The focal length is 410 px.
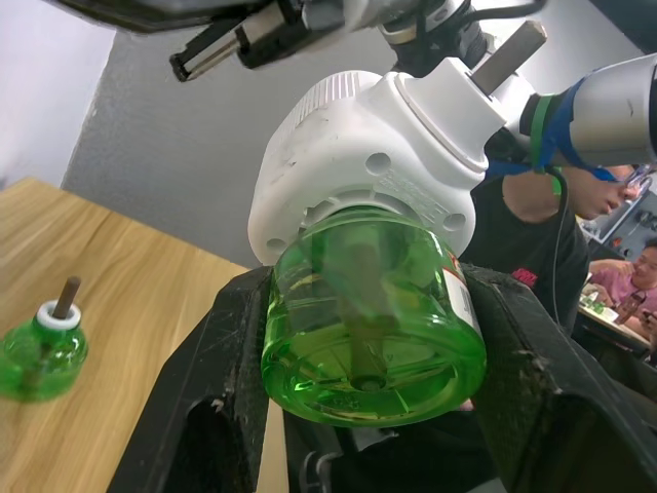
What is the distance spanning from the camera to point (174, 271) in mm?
440

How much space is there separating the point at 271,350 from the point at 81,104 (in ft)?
2.09

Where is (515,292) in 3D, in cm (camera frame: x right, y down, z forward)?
(3.5, 0.9, 7.6)

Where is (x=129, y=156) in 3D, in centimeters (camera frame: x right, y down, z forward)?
(-31.3, -13.6, 64.7)

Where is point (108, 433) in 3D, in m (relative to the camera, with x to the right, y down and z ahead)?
(-0.134, 0.118, 0.248)

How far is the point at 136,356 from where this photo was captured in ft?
1.02

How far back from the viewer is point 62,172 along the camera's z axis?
24.37 inches

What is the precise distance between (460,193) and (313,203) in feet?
0.12

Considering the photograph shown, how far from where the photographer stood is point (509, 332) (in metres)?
0.07

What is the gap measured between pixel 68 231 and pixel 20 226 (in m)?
0.04

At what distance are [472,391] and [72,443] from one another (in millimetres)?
251

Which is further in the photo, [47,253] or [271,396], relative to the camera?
[47,253]

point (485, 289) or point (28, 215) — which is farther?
point (28, 215)

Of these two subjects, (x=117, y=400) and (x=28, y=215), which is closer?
(x=117, y=400)

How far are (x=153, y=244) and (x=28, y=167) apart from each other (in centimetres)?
19.4

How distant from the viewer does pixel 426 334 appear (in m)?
0.07

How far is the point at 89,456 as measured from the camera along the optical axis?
231mm

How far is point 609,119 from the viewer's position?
0.785 ft

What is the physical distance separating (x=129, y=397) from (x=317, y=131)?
0.26 meters

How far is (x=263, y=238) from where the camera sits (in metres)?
0.11

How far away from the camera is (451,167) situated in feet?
0.32

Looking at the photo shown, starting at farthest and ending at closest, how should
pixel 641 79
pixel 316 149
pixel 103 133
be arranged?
pixel 103 133 > pixel 641 79 > pixel 316 149

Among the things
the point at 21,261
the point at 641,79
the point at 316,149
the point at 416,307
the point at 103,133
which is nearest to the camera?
the point at 416,307
